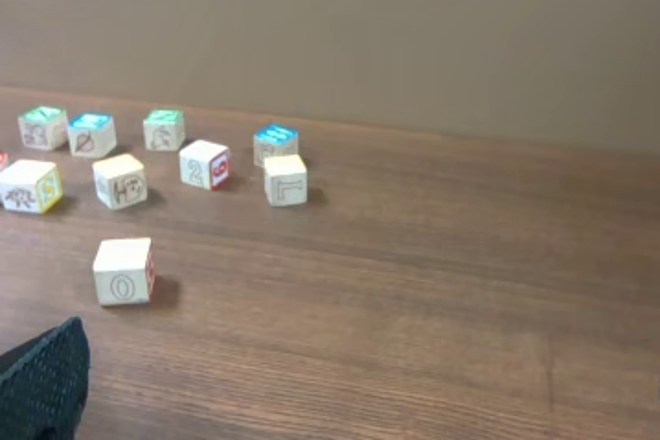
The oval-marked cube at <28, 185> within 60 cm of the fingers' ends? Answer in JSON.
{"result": true}

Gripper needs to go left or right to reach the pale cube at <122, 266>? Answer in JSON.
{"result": "left"}

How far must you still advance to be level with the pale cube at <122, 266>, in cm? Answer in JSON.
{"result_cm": 22.1}

